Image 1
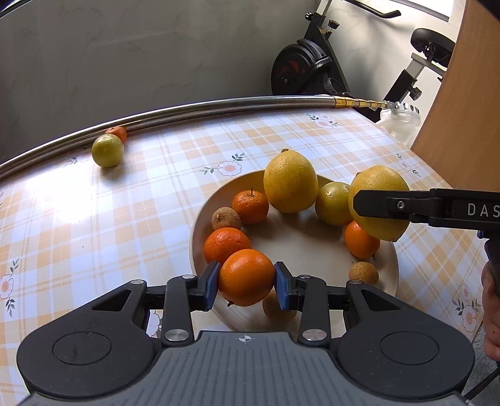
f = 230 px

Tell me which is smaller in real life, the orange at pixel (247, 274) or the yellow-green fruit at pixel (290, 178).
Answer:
The orange
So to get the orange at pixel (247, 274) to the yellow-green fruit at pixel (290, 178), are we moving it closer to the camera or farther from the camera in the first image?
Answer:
Farther
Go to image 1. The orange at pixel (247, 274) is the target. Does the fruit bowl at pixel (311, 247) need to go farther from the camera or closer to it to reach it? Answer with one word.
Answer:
Closer
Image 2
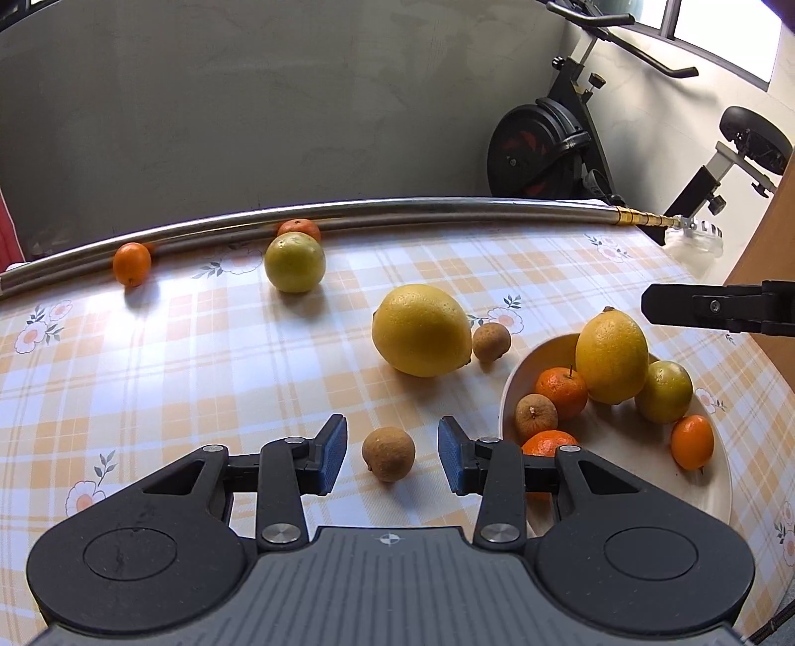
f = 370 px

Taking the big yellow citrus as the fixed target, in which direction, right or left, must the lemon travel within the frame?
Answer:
Left
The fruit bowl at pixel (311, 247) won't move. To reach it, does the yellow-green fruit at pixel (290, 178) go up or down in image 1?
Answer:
Down
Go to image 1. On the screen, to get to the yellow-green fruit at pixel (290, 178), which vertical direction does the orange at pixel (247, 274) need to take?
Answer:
Up
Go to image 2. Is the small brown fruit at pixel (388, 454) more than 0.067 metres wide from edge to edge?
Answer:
Nope
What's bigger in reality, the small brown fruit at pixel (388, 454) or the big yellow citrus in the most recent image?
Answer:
The big yellow citrus
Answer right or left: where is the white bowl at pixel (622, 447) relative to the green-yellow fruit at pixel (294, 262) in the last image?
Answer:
Right
